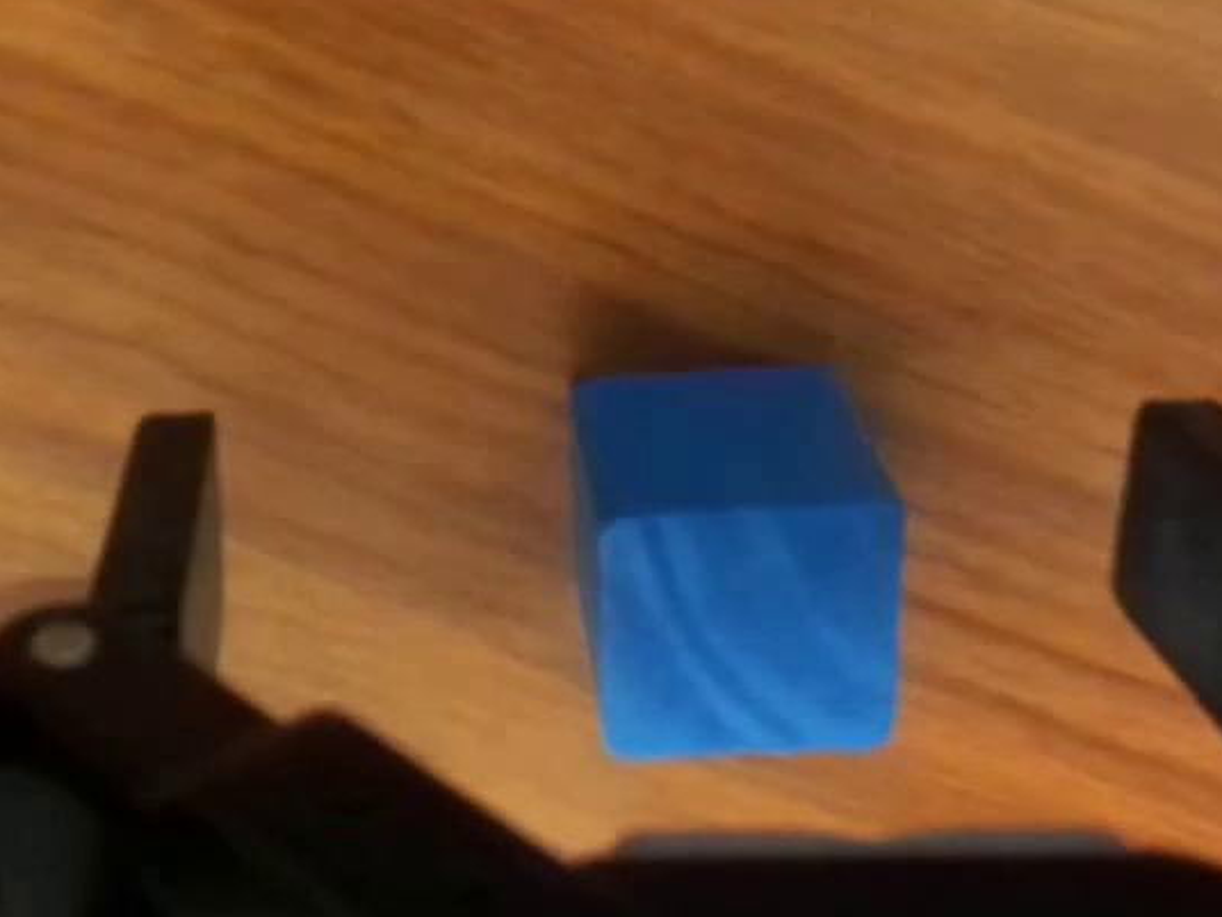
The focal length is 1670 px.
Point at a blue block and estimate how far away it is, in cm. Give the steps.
Pixel: (735, 493)
Edges: (732, 371), (748, 754)
Apparent size = sqrt((748 - 732)^2 + (754 - 371)^2) = 383 px
Actual size: about 3.8 cm
Distance = focal length * actual size / apparent size = 1670 * 3.8 / 383 = 16.6 cm
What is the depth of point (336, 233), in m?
0.18
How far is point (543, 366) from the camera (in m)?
0.19
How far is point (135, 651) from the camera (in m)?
0.11
